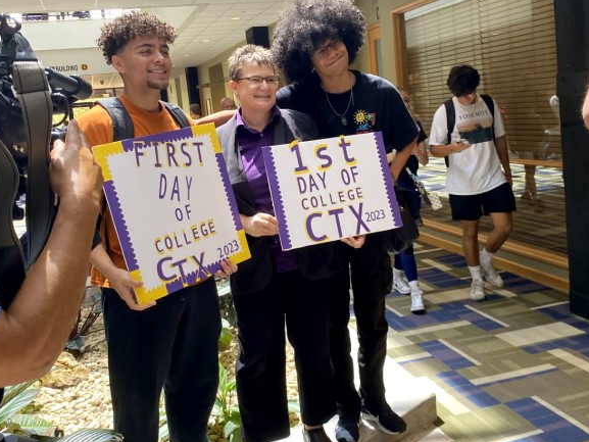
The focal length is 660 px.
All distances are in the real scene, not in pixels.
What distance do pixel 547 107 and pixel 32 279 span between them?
4.75 metres

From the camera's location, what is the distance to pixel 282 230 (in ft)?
7.23

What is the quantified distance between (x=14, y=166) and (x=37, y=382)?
3010 millimetres

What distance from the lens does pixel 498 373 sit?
3416 mm

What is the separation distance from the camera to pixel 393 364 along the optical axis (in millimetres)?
3371

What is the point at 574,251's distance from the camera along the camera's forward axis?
407 centimetres

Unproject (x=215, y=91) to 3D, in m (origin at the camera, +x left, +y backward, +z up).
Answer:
(2.53, -21.34, 4.19)

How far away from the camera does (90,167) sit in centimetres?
98

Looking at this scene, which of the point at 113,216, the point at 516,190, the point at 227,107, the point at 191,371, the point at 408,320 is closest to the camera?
the point at 113,216

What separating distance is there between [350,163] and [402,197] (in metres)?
0.48

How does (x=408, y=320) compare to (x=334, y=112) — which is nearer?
(x=334, y=112)

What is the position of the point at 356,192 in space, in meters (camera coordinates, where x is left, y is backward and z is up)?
(-0.23, -2.37, 0.10)

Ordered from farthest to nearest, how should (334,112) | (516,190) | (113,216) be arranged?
1. (516,190)
2. (334,112)
3. (113,216)

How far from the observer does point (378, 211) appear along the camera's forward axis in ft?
7.89

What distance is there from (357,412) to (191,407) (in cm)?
79

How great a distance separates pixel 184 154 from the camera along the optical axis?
1970mm

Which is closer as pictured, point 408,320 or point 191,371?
point 191,371

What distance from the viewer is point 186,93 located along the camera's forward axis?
82.0 ft

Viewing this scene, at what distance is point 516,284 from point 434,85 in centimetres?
261

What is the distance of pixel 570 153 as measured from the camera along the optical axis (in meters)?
4.00

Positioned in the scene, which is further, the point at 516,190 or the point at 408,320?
the point at 516,190

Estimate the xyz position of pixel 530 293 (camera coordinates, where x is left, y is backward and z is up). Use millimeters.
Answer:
(-1729, -4735, -531)

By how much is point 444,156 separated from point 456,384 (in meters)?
2.05
